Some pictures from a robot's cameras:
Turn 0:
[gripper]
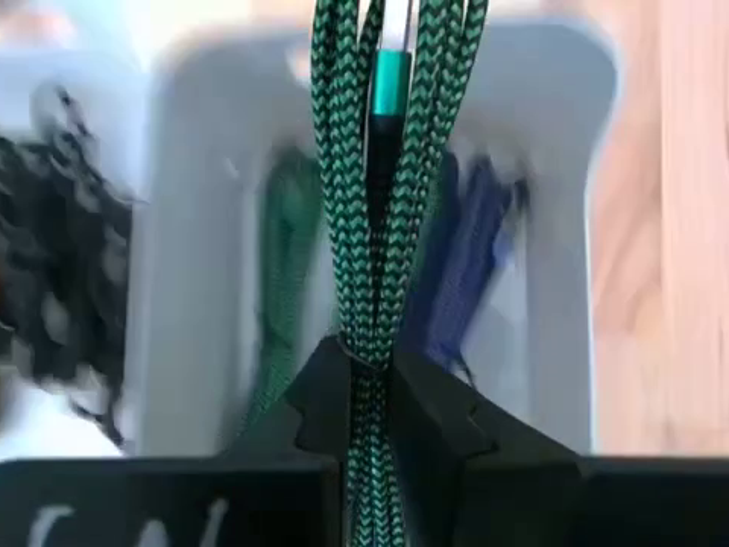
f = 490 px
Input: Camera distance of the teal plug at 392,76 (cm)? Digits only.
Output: 8.8
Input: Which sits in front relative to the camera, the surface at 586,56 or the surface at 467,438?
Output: surface at 467,438
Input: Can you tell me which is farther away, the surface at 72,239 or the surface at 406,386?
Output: surface at 72,239
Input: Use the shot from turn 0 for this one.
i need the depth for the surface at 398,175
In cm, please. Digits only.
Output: 9.0
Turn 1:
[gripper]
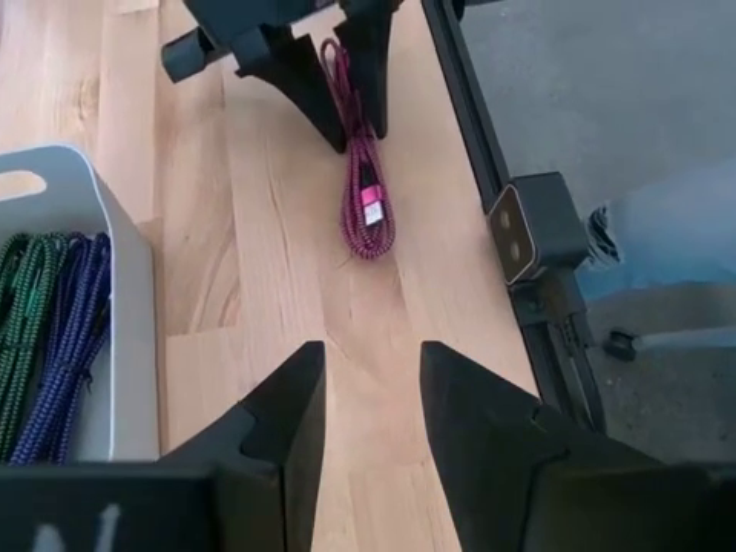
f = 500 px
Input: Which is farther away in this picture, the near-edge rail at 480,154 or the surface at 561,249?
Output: near-edge rail at 480,154
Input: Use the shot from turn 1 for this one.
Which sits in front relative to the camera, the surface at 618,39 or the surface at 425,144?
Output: surface at 425,144
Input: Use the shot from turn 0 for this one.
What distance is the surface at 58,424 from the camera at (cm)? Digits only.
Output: 21.8
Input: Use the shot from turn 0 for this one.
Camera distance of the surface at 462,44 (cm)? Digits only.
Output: 8.7
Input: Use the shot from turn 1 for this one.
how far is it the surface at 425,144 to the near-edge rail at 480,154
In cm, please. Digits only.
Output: 3.5
